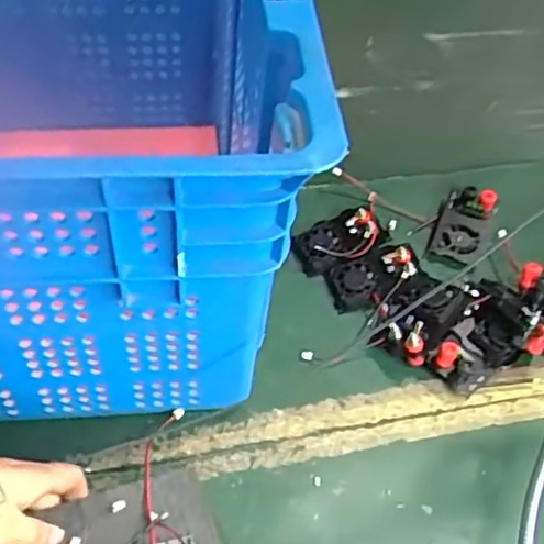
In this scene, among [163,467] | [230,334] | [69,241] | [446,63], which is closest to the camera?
[69,241]

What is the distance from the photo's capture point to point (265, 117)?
50.8cm

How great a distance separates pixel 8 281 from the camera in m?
0.449

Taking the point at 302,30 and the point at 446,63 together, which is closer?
the point at 302,30

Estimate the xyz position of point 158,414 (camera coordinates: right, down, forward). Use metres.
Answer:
(-0.098, 0.123, 0.618)

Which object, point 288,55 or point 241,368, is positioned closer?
point 288,55

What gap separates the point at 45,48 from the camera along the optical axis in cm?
74.9

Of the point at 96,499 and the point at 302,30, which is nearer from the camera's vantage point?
the point at 302,30

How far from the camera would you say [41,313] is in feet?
1.575

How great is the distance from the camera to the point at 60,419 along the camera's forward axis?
610mm

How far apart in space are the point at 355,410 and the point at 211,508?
0.511ft

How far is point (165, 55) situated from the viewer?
77.0cm

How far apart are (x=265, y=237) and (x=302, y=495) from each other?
256 mm

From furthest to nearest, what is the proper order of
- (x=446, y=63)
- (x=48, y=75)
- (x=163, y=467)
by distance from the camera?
(x=446, y=63), (x=48, y=75), (x=163, y=467)

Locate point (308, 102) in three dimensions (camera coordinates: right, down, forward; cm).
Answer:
(2.0, -9.4, 41.0)

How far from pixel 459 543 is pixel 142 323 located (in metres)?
0.307

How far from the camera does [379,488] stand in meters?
0.593

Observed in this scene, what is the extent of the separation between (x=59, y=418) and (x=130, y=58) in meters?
0.383

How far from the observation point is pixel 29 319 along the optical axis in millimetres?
484

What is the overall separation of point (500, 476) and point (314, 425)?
159 millimetres

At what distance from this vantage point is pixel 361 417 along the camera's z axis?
25.16 inches

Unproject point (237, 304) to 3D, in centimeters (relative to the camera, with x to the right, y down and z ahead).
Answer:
(-2.3, 2.3, 49.7)

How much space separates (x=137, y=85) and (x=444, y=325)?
1.363 ft
